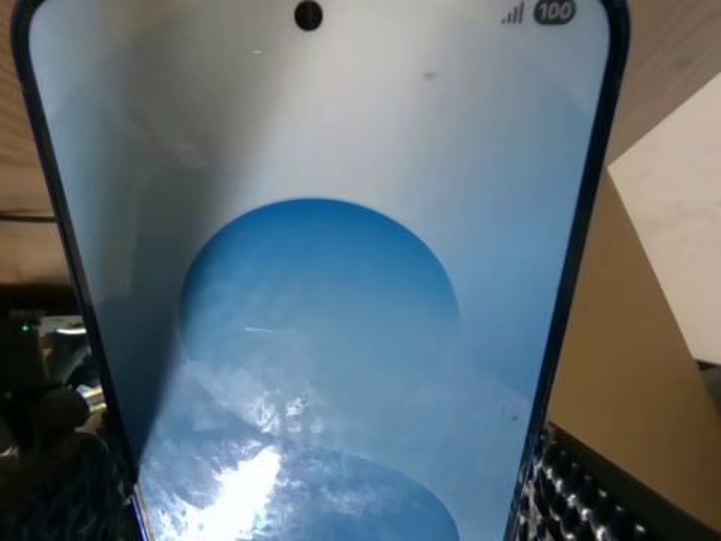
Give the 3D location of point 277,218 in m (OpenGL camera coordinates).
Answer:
(-0.012, 0.007, -0.070)

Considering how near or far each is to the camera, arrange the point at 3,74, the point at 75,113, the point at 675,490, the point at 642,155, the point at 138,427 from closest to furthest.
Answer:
the point at 75,113 < the point at 138,427 < the point at 3,74 < the point at 642,155 < the point at 675,490

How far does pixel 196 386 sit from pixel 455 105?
60 millimetres

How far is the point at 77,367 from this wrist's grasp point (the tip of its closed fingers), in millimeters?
472

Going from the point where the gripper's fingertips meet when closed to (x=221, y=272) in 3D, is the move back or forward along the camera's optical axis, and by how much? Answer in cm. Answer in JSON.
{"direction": "back", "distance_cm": 2.2}

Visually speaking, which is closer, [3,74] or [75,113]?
[75,113]

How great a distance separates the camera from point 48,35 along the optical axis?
0.196 feet

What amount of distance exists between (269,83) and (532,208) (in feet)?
0.130

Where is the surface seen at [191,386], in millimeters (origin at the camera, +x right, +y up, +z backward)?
(-29, -20, -81)

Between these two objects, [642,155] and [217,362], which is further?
[642,155]

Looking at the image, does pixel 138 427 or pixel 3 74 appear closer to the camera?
pixel 138 427

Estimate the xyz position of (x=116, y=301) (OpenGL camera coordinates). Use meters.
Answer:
(-0.039, -0.005, -0.075)

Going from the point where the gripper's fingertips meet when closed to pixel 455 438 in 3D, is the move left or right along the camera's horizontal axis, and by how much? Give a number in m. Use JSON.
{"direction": "right", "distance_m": 0.024}

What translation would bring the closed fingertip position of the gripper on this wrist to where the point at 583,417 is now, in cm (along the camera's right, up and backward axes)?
(38.8, -21.8, -76.5)

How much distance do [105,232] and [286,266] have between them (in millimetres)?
28

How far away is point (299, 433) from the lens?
0.085 metres

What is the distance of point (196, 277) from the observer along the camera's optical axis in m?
0.073

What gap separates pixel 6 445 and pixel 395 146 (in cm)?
49.5

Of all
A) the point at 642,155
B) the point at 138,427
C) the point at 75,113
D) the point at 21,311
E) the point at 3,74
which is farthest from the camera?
the point at 642,155

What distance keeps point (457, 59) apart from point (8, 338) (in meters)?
0.513

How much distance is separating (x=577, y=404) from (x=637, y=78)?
1.923ft

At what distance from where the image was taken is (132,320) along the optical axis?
0.077 metres

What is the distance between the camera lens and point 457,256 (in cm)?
7.2

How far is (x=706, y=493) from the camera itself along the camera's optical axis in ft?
2.672

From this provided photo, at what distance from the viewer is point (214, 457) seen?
0.088 m

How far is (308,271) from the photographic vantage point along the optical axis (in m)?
0.073

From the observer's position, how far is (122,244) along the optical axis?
0.071 meters
